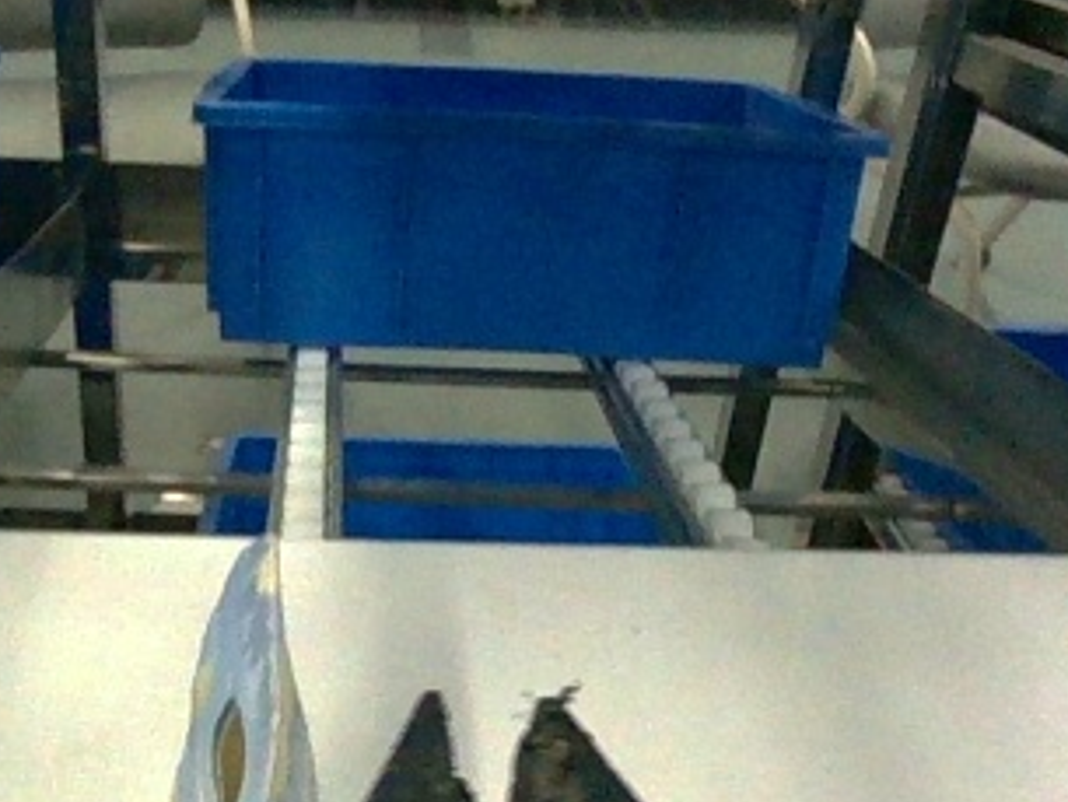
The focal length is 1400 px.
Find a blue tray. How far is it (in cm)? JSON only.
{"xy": [393, 204], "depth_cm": 93.0}
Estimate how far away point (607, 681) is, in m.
0.526
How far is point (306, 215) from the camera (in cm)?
93.6
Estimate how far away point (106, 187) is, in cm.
122.3
